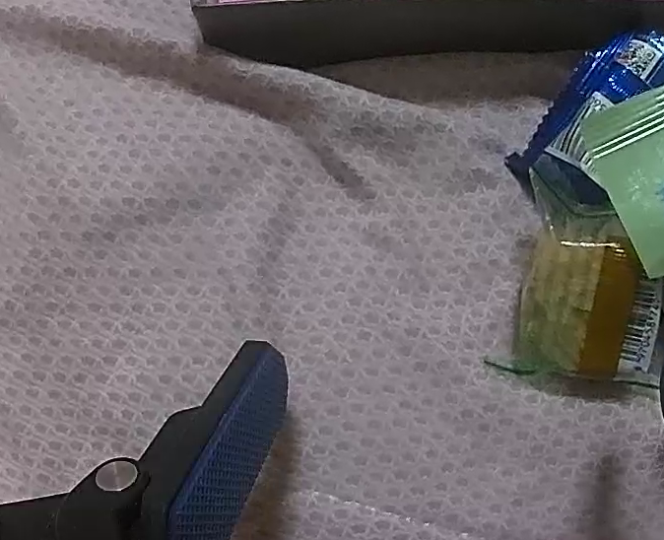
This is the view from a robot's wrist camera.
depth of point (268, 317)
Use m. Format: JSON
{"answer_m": 0.155}
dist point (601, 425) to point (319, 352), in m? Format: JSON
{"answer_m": 0.077}
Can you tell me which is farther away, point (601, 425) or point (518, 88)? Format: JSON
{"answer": "point (518, 88)"}
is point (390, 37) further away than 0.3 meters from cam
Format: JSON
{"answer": false}
